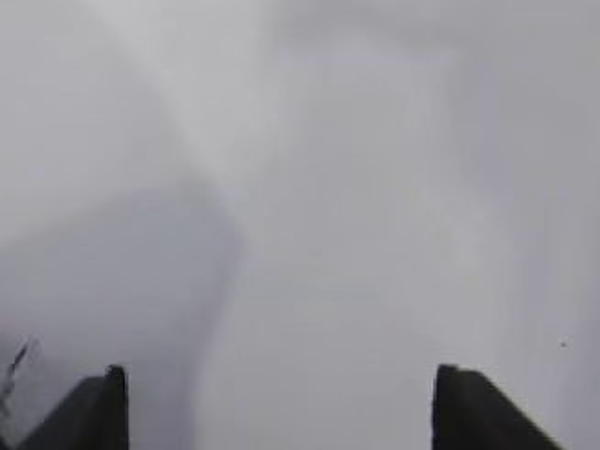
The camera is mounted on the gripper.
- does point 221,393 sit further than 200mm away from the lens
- Yep
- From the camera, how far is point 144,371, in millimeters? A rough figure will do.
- 325mm
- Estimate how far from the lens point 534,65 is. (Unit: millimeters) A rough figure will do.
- 339mm
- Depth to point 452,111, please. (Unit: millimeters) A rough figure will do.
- 337mm
